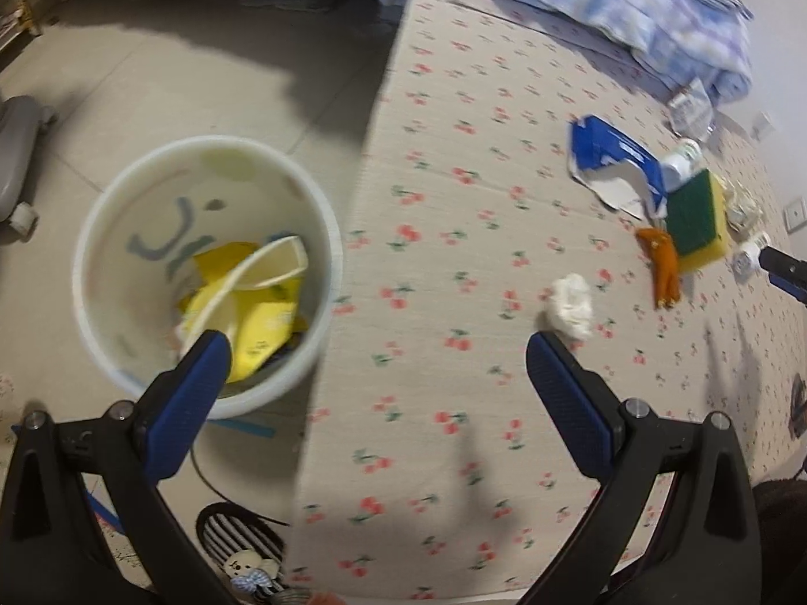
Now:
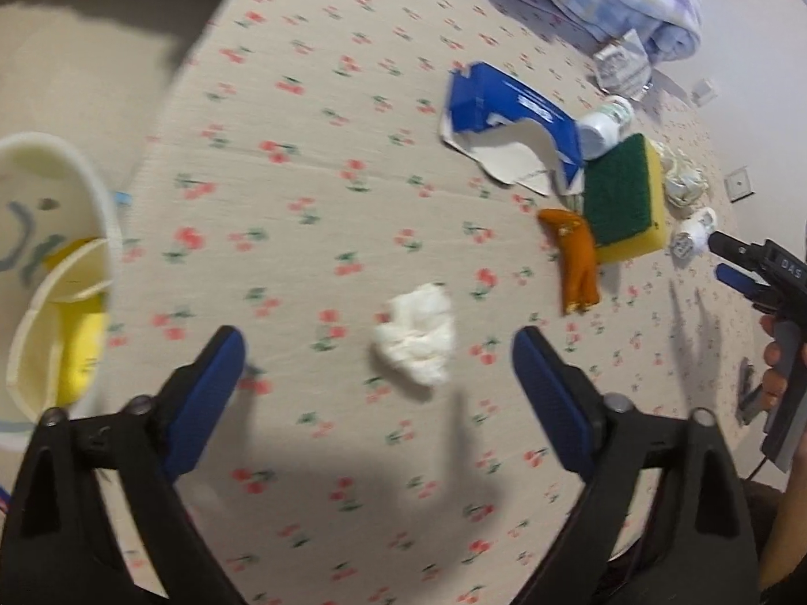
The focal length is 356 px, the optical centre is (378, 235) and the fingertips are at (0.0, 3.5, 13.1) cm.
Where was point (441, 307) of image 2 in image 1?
[584, 289]
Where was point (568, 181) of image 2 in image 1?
[655, 207]
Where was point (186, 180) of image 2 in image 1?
[400, 190]
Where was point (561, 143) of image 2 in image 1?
[650, 178]
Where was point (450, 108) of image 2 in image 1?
[574, 151]
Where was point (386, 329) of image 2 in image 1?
[553, 300]
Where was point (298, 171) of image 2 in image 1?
[481, 191]
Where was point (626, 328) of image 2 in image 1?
[700, 326]
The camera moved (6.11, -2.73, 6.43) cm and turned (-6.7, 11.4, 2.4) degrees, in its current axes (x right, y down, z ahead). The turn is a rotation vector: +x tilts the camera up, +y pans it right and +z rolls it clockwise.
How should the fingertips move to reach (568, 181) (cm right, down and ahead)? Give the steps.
Match in image 1: (655, 207)
Lens distortion: too large to triangulate
Depth by eye ≈ 21.5 cm
Right of the camera ≈ 12.9 cm
Down from the camera ≈ -3.7 cm
From the fingertips = (right, down, depth) − fingertips = (12.9, -3.7, 21.5) − (0.0, 3.5, 13.1) = (12.9, -7.2, 8.4) cm
If I closed now, would that point be between the fingertips? no
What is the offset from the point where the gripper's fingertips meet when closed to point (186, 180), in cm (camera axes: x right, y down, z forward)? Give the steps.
Match in image 1: (400, 190)
Lens distortion: too large to triangulate
Depth by eye ≈ 15.3 cm
Right of the camera ≈ -9.3 cm
Down from the camera ≈ -2.7 cm
From the fingertips = (right, down, depth) − fingertips = (-9.3, -2.7, 15.3) − (0.0, 3.5, 13.1) = (-9.3, -6.2, 2.2) cm
If I closed now, would that point be between the fingertips? no
